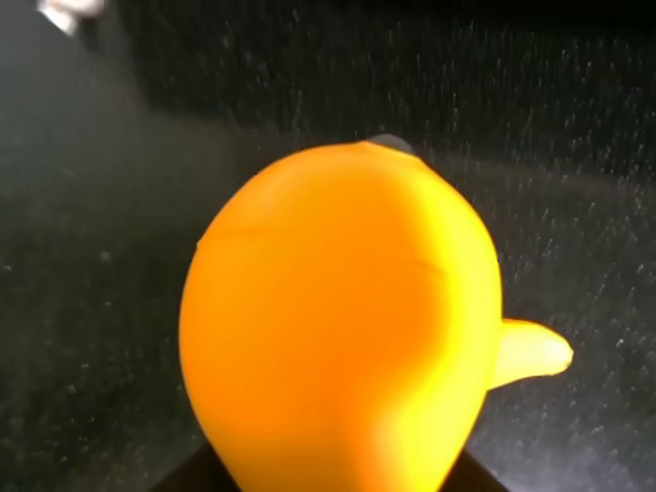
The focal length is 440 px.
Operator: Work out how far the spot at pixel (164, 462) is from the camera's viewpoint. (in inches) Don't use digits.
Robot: seven inches
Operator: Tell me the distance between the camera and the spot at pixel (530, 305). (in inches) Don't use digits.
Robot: eight inches
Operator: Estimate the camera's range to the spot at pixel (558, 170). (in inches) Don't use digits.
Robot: eight inches
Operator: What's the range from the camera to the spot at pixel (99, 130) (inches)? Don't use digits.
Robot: ten inches
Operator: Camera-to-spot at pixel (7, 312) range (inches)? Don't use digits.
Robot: eight inches
